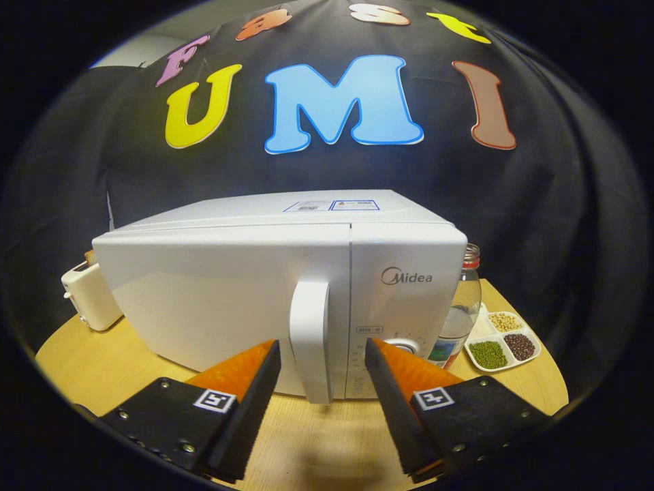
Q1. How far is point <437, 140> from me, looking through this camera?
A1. 0.383 meters.

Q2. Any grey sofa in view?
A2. No.

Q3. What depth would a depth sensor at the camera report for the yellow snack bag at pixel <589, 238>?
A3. No yellow snack bag in view, so I can't say.

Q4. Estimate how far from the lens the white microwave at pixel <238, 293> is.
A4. 0.140 meters.

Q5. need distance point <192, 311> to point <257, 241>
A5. 0.105 meters.

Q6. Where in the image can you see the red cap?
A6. <472, 264>

